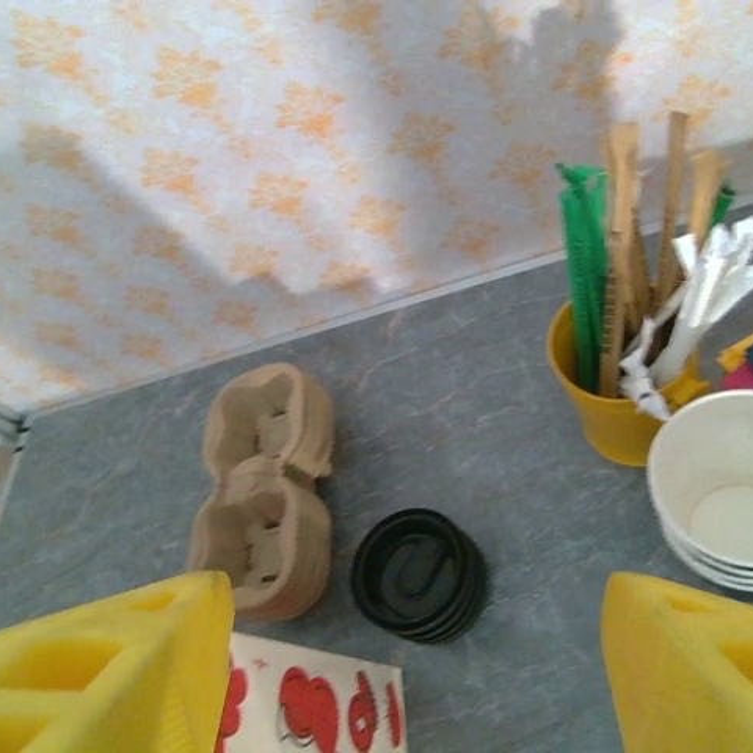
left or right from the fingertips to the cardboard cup carrier = left
the takeout coffee from gripper fingertips = 37.1 cm
the cardboard cup carrier forward separation from the fingertips along the gripper's axis = 34.2 cm
